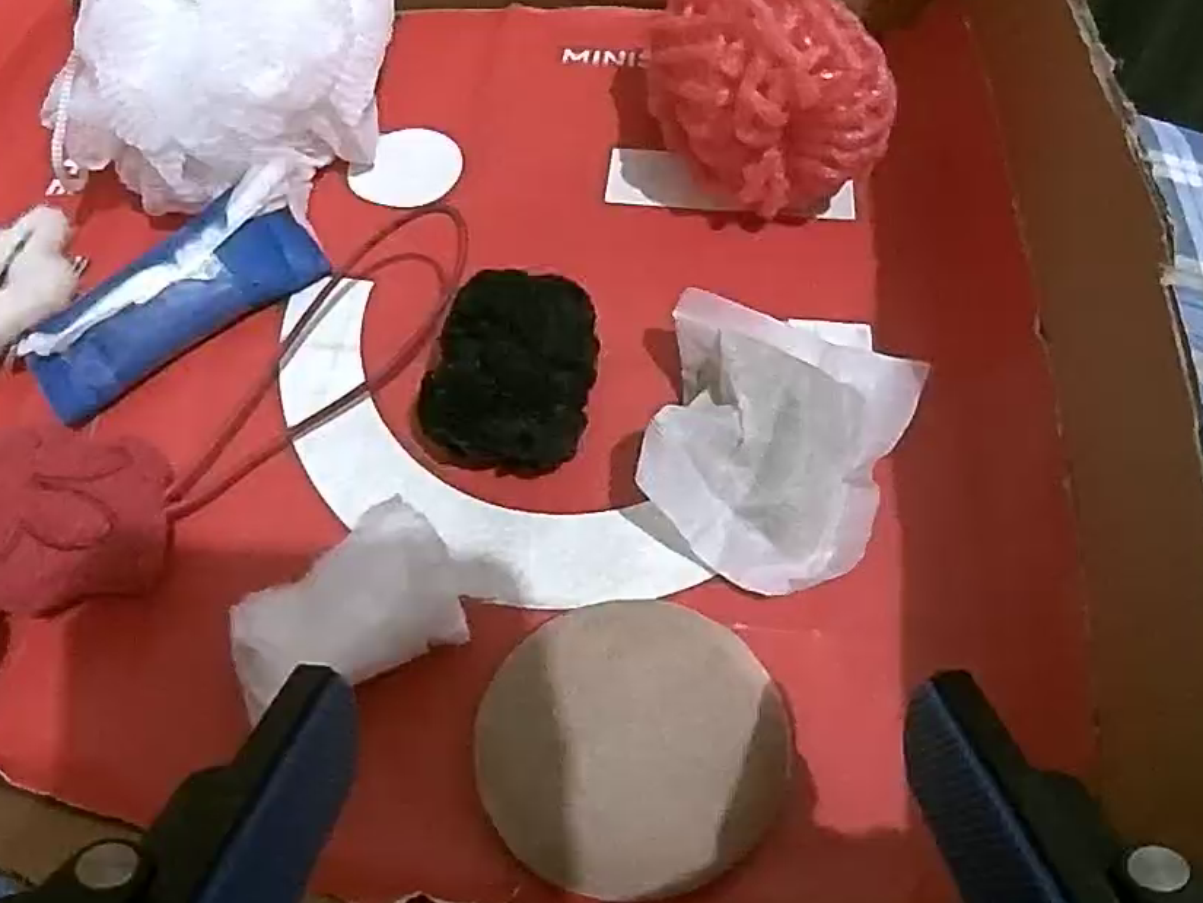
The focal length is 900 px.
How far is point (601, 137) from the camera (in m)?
0.238
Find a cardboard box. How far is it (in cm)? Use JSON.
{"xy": [1113, 333], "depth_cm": 13.5}
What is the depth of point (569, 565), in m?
0.175
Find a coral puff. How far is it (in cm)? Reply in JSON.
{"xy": [770, 89], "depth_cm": 17.9}
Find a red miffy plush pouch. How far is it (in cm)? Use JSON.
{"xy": [26, 522], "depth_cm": 14.6}
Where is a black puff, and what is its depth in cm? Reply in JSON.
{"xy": [511, 372], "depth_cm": 16.7}
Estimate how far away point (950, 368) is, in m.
0.189
